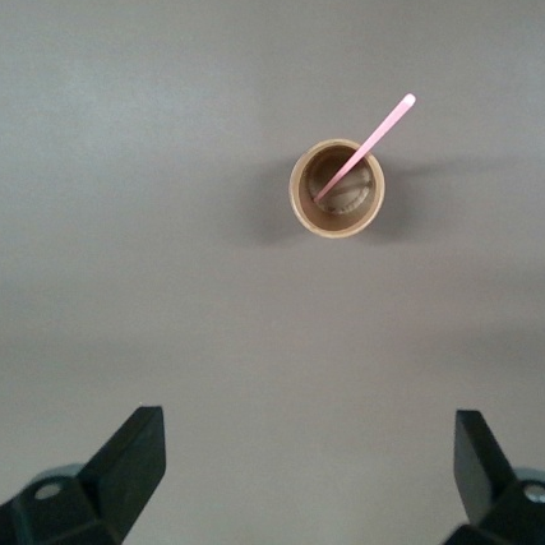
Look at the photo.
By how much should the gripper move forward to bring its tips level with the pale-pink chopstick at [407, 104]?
0.171m from the fingertips.
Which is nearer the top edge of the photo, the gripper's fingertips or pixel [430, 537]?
The gripper's fingertips are closer to the top edge than pixel [430, 537].
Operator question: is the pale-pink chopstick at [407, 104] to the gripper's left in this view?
nope
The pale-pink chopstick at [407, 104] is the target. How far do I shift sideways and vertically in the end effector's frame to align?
Move 0.052m to the right and 0.129m up.
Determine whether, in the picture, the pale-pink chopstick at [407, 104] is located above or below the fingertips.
In the picture, the pale-pink chopstick at [407, 104] is above the fingertips.
